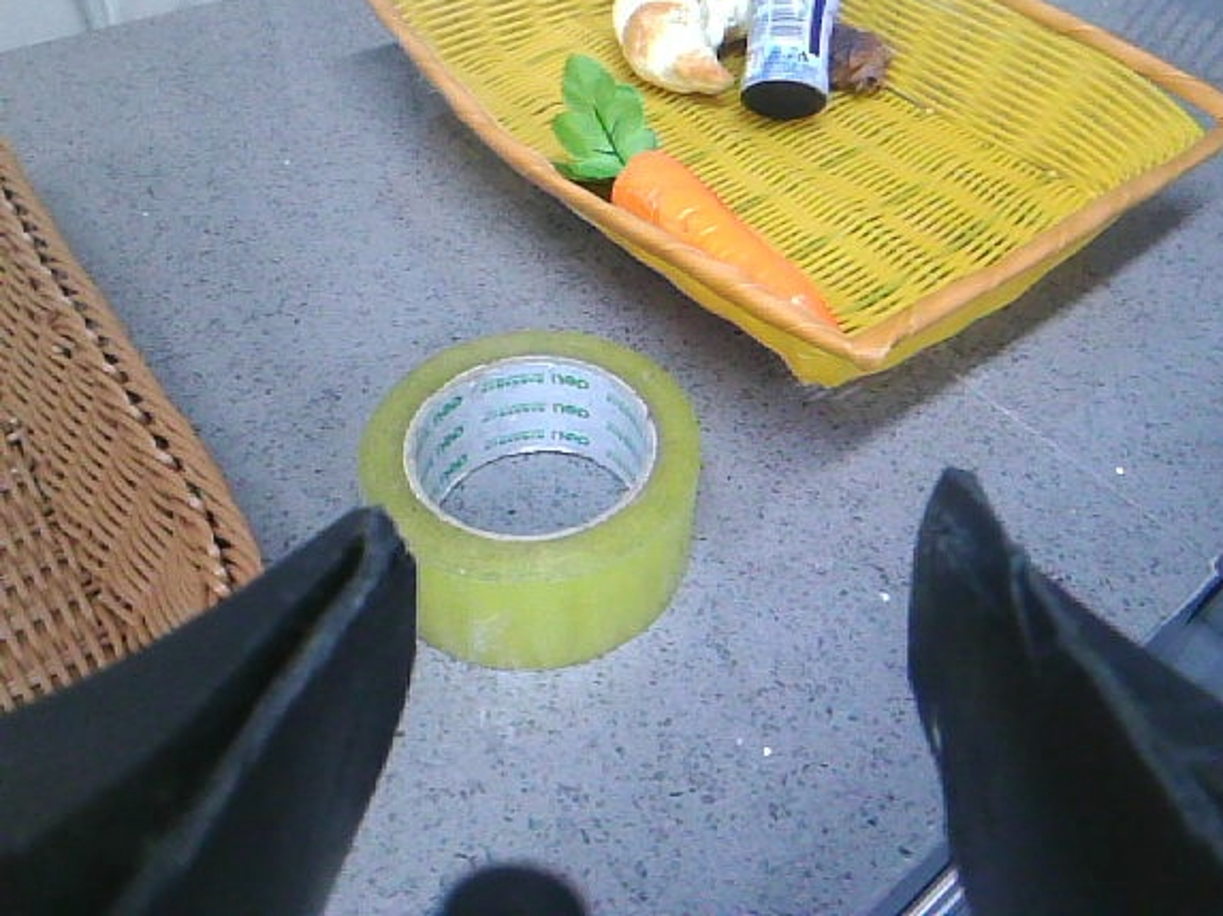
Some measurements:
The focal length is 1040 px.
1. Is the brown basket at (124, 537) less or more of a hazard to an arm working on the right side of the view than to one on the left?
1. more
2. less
2
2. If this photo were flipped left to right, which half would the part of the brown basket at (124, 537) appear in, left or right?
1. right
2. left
1
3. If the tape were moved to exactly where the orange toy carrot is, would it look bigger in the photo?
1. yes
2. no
2
